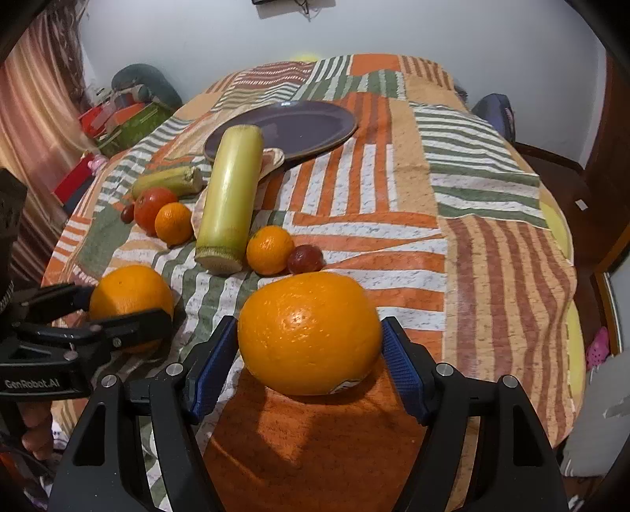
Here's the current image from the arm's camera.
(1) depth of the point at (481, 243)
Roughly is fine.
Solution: ~14 centimeters
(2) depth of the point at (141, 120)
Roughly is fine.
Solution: ~109 centimeters
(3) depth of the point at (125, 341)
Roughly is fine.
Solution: ~10 centimeters
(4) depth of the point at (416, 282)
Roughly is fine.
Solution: ~14 centimeters
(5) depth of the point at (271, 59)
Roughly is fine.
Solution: ~102 centimeters
